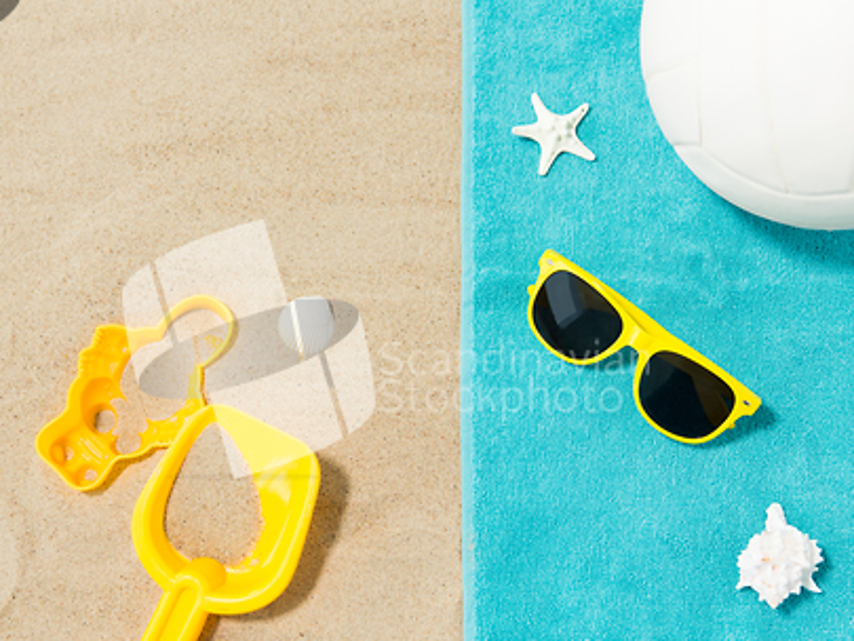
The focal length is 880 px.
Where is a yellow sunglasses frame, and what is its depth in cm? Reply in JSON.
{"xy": [642, 344], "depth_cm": 50.4}
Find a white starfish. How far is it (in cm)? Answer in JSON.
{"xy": [555, 133], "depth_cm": 51.6}
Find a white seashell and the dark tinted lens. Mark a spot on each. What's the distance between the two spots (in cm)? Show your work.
White seashell: at (779, 559), depth ≈ 50.1 cm
Dark tinted lens: at (684, 397), depth ≈ 50.4 cm
Gap in the image plane ≈ 10.7 cm
Depth gap = 50.4 - 50.1 = 0.3 cm
Total distance = √(gap in the image plane² + depth gap²) = √(10.7² + 0.3²) = 10.7 cm
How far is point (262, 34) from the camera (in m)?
0.548
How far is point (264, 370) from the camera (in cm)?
54.1
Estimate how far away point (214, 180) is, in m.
0.547
